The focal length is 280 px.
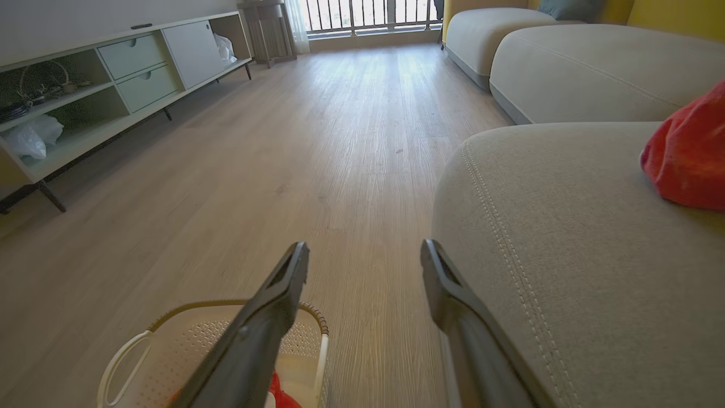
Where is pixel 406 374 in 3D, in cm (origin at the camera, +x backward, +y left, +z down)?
(-49.1, -7.9, 29.5)

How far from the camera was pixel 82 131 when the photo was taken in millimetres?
1203

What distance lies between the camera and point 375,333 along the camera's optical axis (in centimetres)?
55.7

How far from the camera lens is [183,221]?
0.918m

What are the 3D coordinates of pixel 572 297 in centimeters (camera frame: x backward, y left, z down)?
(-19.7, -14.9, 6.5)

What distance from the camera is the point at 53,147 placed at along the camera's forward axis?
1.084m

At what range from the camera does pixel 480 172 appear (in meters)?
0.358

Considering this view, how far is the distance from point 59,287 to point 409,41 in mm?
3459

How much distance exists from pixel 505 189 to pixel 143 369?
1.831ft

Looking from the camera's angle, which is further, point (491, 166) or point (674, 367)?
point (491, 166)

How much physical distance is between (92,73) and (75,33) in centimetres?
42.5

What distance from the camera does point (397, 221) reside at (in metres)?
0.815

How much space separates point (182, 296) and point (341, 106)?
4.297 ft

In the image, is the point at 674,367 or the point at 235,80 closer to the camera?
the point at 674,367

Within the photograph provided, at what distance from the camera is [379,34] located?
10.513ft

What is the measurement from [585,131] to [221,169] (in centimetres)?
121.1

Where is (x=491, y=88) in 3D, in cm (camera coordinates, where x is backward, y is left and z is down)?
(-138.9, -64.6, -58.0)

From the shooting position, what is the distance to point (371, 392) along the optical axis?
47.2cm

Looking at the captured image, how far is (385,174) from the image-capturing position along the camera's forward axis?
1022 millimetres

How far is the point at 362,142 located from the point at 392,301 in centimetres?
81.0

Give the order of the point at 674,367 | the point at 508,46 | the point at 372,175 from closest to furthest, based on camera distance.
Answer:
the point at 674,367
the point at 372,175
the point at 508,46

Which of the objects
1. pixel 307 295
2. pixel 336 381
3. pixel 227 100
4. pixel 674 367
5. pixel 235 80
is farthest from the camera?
pixel 235 80
